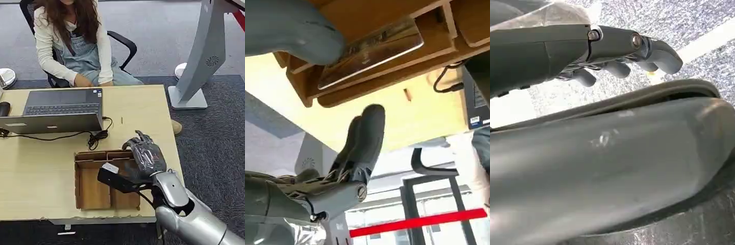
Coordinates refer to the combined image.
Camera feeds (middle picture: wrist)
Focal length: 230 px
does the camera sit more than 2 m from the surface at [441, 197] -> yes
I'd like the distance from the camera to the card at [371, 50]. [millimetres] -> About 125 mm from the camera.
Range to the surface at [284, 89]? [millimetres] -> Roughly 354 mm.
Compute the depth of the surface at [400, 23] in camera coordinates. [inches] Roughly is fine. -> The depth is 5 in.
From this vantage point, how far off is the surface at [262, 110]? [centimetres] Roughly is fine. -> Its depth is about 159 cm.
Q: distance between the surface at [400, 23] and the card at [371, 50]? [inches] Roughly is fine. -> Straight line: 1 in.
